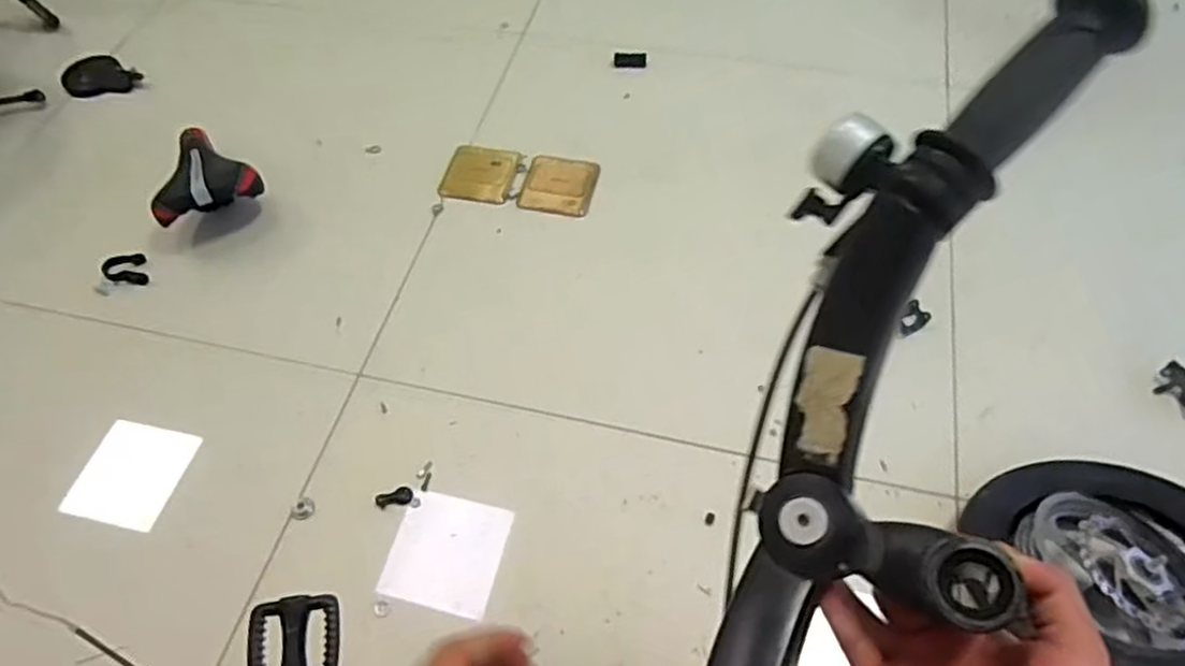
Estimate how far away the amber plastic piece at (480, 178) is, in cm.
125.1
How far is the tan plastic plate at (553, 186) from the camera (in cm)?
122.5
